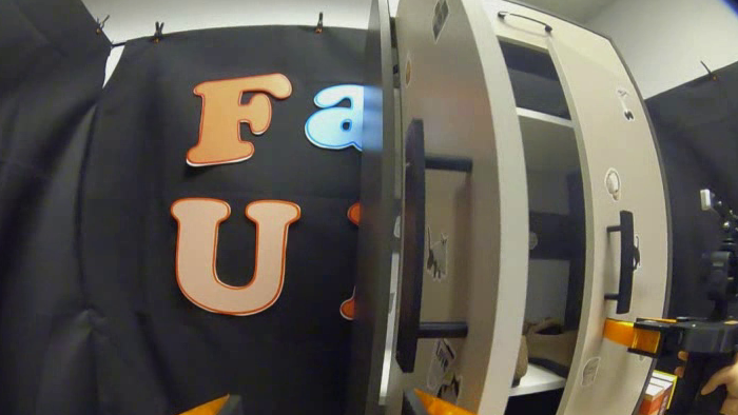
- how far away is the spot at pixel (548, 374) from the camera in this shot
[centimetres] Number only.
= 44.2
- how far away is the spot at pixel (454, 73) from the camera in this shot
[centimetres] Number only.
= 21.2
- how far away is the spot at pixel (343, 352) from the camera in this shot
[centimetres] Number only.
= 72.3
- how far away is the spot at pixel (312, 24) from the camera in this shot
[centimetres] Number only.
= 96.6
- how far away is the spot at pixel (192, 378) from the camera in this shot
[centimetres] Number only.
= 68.0
